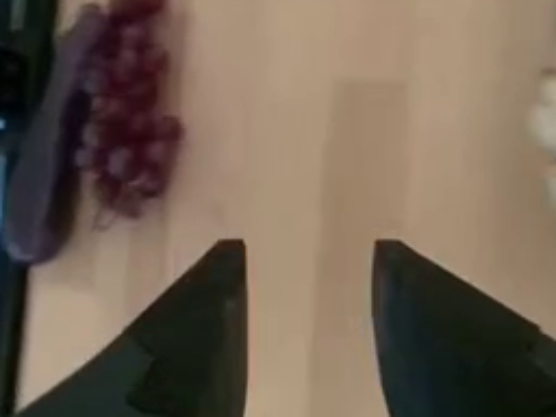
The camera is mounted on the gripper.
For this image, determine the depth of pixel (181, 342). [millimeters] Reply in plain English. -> Measured from the camera, pixel (181, 342) is 70 mm away.
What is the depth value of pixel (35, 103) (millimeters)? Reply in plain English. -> From the viewpoint of this photo, pixel (35, 103) is 437 mm away.
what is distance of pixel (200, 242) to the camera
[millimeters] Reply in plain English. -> Relative to the camera, pixel (200, 242) sits at a depth of 426 mm.
